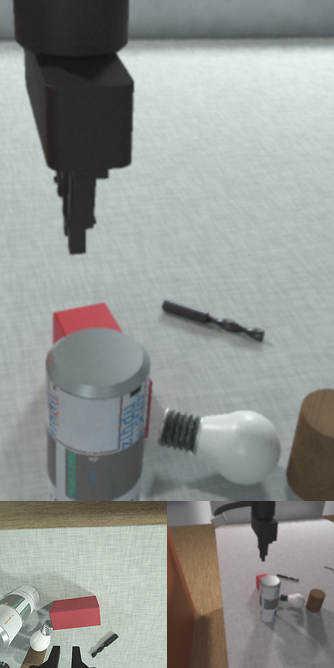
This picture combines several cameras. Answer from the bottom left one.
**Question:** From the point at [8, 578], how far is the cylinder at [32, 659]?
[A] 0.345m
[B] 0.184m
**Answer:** B

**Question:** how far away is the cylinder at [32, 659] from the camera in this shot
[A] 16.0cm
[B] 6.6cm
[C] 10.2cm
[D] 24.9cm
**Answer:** D

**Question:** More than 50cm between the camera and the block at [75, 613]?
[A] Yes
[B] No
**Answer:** B

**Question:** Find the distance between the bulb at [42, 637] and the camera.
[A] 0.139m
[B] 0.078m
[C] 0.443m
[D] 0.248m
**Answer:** D

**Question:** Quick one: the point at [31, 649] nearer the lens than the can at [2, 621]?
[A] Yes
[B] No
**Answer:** B

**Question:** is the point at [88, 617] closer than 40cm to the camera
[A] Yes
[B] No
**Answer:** A

